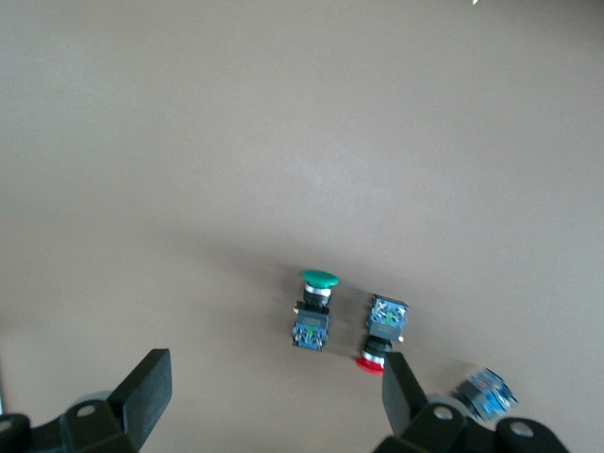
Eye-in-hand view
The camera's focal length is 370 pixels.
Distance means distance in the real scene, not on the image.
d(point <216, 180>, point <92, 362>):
26 cm.
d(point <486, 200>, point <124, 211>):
40 cm.
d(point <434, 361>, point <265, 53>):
38 cm.
